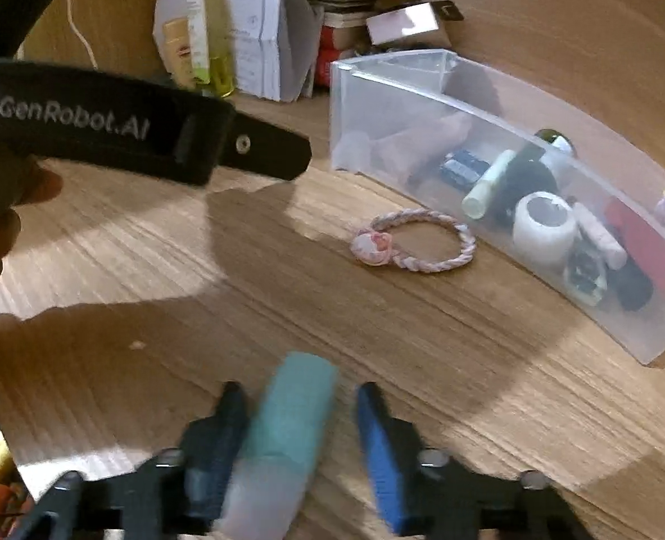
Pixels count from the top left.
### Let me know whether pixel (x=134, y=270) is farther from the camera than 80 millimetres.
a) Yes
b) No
a) Yes

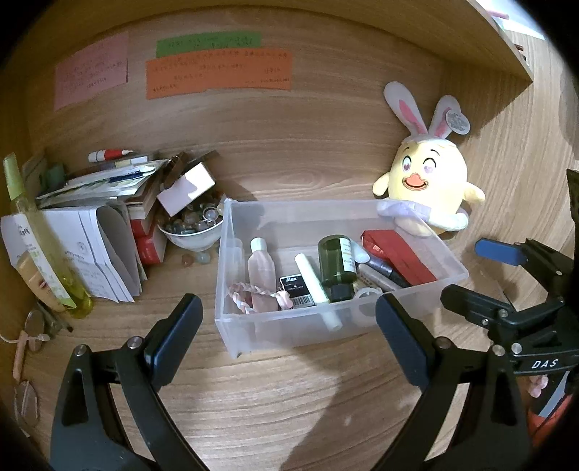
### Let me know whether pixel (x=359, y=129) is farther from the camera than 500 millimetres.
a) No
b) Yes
a) No

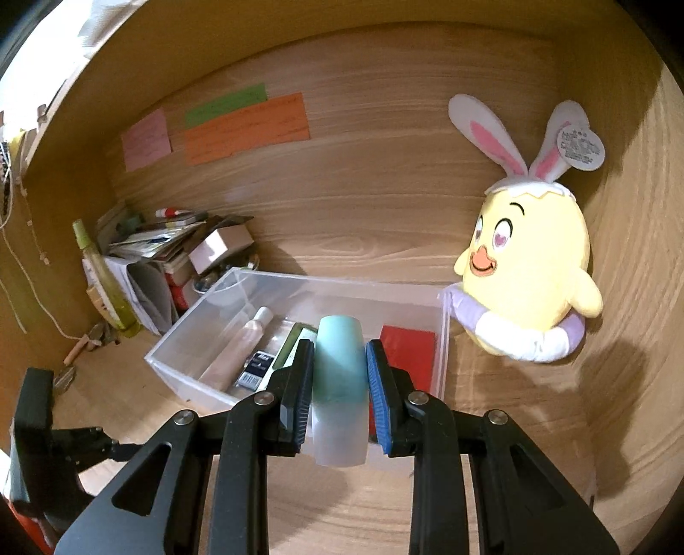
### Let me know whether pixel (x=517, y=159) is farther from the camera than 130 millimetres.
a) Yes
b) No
a) Yes

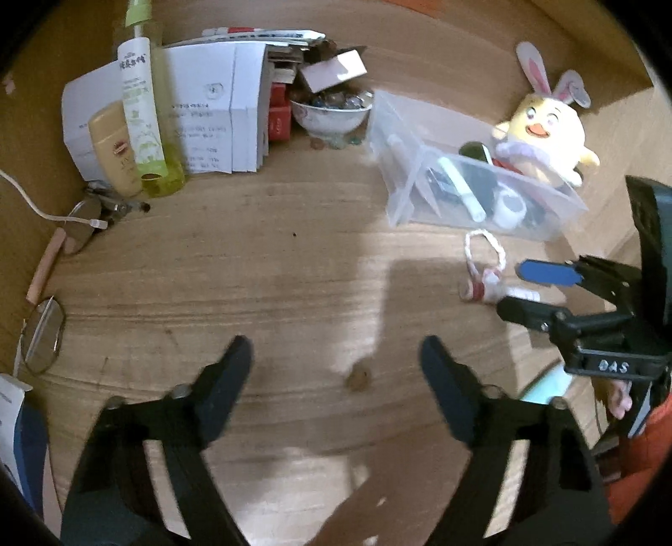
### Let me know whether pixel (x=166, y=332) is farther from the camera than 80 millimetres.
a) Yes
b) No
a) Yes

